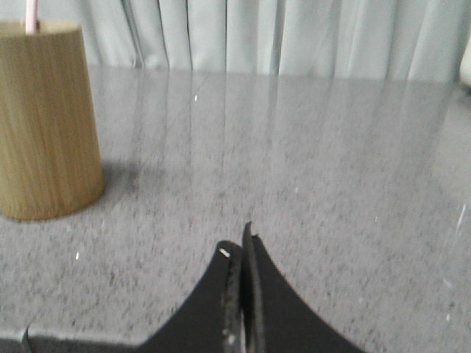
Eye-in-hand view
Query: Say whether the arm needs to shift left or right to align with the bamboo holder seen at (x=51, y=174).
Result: Left
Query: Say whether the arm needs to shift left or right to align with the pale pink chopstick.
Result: Left
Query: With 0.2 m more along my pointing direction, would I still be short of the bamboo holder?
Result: No
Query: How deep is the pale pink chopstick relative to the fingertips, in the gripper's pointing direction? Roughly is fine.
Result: 0.19 m
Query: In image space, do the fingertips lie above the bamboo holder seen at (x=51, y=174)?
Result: No
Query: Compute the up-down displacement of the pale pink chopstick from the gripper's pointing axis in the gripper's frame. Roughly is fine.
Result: Up 0.08 m
